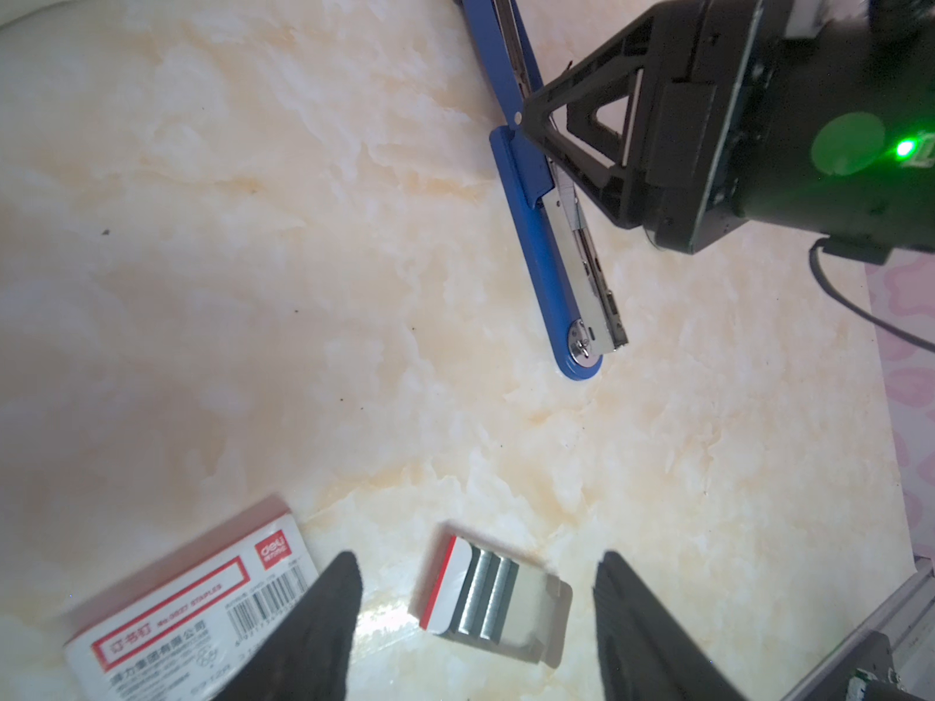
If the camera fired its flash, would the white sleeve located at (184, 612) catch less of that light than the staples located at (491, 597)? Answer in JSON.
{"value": "no"}
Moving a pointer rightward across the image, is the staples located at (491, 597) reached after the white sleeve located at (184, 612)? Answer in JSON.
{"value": "yes"}
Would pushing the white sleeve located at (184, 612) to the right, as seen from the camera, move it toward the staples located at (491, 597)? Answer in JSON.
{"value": "yes"}
